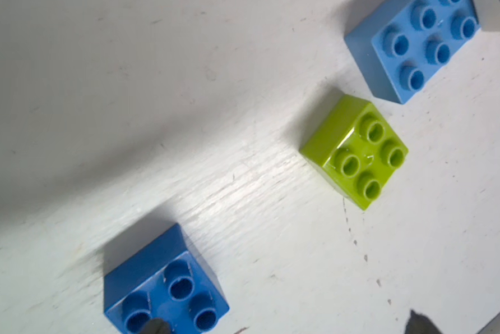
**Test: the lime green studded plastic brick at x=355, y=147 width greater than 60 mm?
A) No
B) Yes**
A)

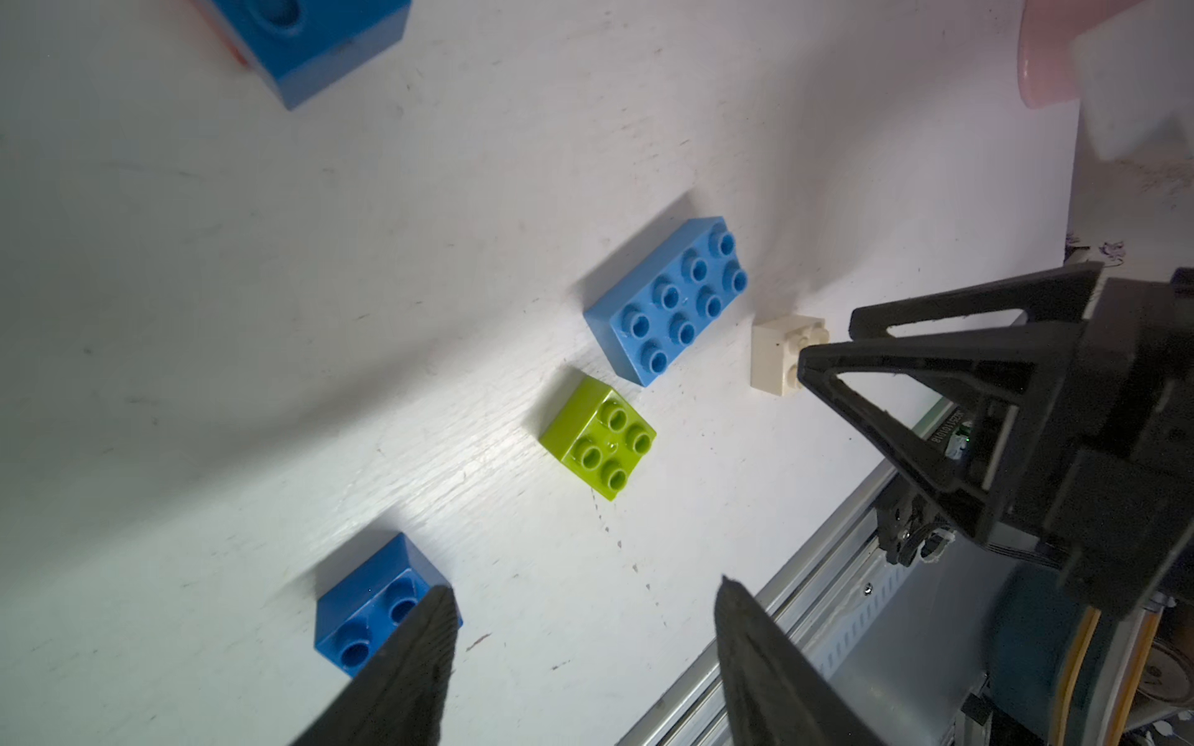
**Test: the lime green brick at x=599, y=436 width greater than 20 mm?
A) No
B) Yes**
B)

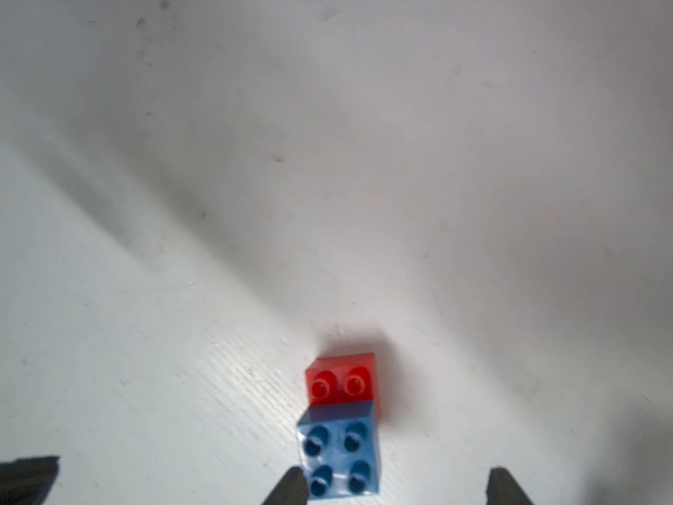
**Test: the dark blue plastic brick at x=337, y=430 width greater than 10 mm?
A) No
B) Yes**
B)

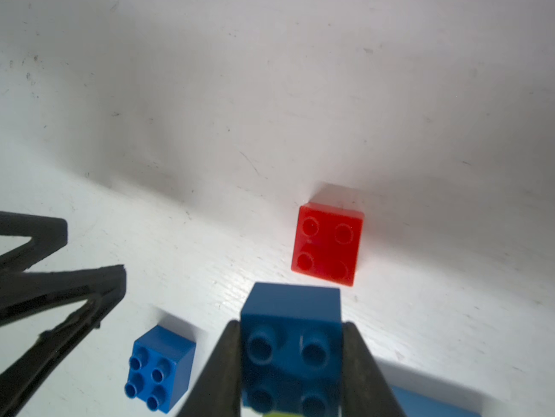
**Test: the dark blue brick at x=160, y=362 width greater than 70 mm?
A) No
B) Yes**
A)

